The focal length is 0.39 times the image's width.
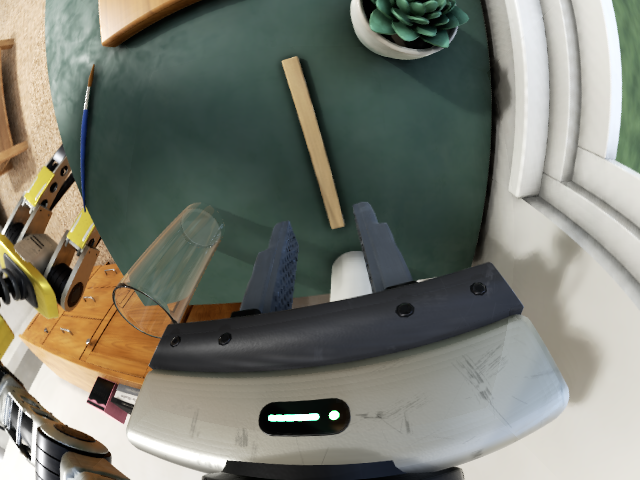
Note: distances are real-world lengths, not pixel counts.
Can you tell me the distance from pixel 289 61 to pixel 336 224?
0.593ft

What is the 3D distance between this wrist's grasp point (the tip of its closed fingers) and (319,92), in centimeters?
14.4

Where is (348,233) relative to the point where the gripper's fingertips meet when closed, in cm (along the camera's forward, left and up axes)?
(14.2, -3.1, -0.1)

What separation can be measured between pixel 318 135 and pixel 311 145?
0.040 ft

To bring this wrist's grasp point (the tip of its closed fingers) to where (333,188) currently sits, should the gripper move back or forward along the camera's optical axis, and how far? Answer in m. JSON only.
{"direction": "forward", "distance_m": 0.104}

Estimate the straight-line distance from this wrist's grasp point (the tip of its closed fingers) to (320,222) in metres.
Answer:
0.134

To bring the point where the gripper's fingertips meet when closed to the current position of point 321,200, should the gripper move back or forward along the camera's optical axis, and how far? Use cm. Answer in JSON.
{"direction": "forward", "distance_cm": 11.9}

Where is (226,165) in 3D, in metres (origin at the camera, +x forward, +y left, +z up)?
(0.246, 0.101, 0.081)

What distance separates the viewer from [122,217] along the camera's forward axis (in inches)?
10.83

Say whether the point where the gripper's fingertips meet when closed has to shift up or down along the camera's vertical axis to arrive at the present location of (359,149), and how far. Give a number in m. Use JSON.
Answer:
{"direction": "up", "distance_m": 0.084}

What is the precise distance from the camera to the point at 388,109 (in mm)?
217

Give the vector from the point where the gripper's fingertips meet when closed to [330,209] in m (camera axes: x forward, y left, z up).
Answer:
(0.117, -0.009, 0.025)

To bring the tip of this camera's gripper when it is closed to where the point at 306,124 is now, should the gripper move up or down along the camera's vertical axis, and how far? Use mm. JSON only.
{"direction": "up", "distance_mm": 102}

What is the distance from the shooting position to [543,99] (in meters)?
0.147

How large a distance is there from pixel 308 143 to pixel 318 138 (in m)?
0.011

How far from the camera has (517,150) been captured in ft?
0.621

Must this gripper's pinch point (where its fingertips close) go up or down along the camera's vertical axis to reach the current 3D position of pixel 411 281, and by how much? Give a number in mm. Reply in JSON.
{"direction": "down", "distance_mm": 23}

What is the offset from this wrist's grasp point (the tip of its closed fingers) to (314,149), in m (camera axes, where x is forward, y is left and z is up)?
(0.081, 0.008, 0.081)

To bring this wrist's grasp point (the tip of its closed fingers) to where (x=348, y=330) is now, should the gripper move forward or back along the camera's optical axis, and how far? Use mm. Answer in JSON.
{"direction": "back", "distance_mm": 95}

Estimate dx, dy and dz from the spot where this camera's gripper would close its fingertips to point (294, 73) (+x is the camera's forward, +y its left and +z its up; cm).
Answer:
(4.0, 2.6, 14.5)
